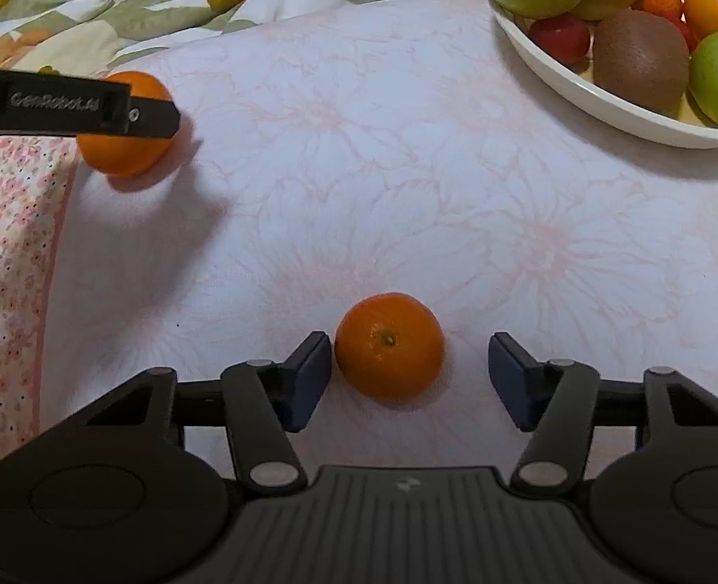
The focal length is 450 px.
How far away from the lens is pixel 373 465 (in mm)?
158

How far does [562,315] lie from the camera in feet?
0.549

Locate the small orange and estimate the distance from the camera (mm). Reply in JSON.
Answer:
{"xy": [389, 345], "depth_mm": 144}

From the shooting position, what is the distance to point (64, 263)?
0.210 metres

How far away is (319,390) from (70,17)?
0.890 metres

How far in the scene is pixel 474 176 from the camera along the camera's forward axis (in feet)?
0.638

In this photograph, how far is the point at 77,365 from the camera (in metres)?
0.188

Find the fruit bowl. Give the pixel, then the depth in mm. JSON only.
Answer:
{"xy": [646, 126], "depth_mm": 162}

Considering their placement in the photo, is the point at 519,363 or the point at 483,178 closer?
the point at 519,363

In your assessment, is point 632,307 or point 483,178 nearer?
point 632,307

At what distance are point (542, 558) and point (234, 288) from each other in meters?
0.167

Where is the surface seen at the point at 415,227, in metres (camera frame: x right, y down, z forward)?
(0.023, -0.027, 0.190)

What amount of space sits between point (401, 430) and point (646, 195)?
15.0 centimetres

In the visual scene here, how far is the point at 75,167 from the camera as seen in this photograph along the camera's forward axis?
23.5 centimetres

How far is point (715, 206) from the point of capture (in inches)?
6.72

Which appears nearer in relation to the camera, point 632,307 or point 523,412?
point 523,412

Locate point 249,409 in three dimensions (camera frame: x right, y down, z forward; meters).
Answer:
(-0.021, 0.022, 0.084)

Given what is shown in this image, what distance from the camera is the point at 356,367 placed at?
0.150 m

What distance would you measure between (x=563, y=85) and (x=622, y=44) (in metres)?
0.039
